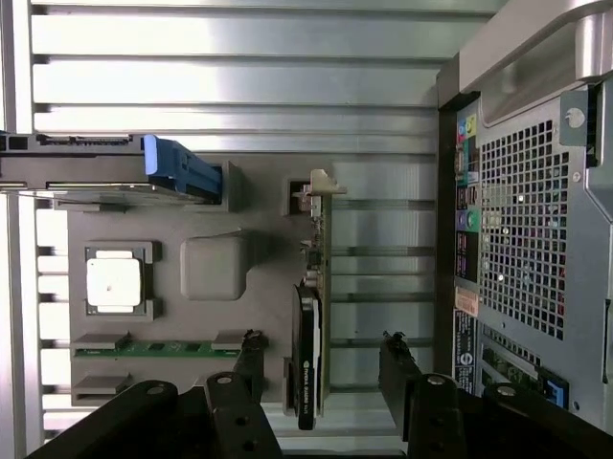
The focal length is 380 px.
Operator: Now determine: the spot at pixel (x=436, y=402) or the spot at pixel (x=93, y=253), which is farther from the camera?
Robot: the spot at pixel (x=93, y=253)
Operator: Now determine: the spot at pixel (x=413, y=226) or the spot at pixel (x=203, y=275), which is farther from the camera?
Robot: the spot at pixel (x=413, y=226)
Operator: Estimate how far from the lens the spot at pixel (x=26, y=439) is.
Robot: 32.8 cm
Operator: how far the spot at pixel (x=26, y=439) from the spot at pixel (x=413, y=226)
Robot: 38.5 cm
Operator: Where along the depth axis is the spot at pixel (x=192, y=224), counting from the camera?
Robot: 31.1 cm
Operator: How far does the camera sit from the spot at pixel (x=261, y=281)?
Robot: 31.6 cm
